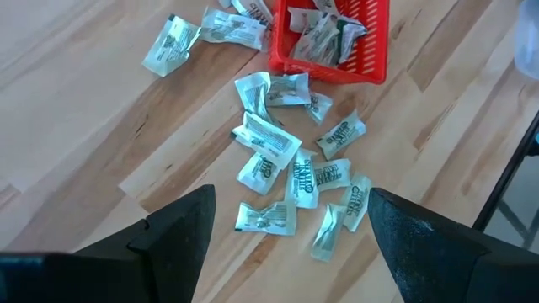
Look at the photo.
(1) What gripper opening do I need for the packet @ (x=167, y=55)?
Solution: 3.2 centimetres
(2) Ranking the packet @ (x=167, y=55) and the red perforated plastic basket @ (x=364, y=67) by distance from the camera, which comes out farther?
Solution: the red perforated plastic basket
